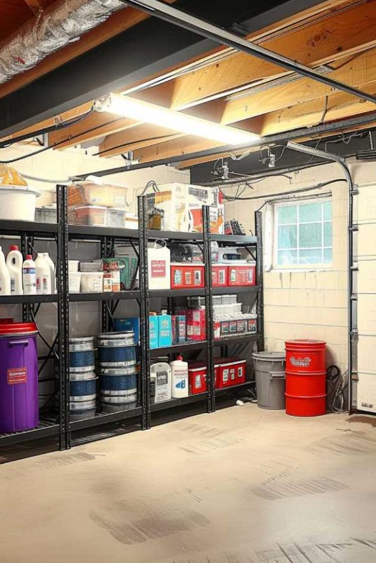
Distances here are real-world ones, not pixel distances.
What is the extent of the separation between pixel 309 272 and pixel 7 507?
421 centimetres

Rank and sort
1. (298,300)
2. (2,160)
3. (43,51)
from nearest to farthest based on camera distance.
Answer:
1. (43,51)
2. (2,160)
3. (298,300)

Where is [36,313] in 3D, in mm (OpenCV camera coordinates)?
(-1510, 315, 5736)

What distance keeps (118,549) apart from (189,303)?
3799 millimetres

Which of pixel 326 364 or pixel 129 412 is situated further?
pixel 326 364

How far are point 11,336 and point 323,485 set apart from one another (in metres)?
2.66

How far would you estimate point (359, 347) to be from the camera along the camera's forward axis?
6.09m

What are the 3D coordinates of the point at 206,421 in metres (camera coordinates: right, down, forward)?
(0.19, 1.45, 6.02)

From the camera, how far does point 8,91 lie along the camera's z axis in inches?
171

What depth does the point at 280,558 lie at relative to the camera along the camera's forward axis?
308cm

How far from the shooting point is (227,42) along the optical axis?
2.78 metres

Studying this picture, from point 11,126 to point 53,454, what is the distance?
2744 mm

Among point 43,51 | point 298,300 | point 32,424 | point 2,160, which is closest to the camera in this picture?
point 43,51

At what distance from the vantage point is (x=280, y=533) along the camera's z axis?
11.0 ft

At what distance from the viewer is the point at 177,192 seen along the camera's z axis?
627 centimetres

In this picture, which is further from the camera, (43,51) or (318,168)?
(318,168)

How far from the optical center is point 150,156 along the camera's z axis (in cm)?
672

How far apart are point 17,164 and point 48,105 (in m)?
1.88

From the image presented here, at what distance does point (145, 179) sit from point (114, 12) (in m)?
4.18

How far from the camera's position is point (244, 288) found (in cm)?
693

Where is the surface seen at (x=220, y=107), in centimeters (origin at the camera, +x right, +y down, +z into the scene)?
(28, -151, 497)

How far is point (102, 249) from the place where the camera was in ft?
20.3

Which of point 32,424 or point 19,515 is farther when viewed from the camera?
point 32,424
